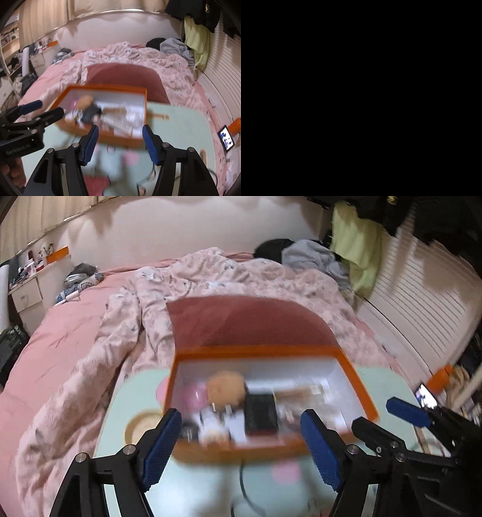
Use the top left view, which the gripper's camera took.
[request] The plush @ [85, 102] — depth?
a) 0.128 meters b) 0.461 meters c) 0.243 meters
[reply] c
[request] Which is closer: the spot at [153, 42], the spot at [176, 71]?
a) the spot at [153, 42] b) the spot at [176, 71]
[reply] b
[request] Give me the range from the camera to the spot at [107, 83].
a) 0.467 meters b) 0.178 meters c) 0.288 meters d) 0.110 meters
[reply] c
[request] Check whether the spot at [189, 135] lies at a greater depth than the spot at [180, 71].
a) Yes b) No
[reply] b
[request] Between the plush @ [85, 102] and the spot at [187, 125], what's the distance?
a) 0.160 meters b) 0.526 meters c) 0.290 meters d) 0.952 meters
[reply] c
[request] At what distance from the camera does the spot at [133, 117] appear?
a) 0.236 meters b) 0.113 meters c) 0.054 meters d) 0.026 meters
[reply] a
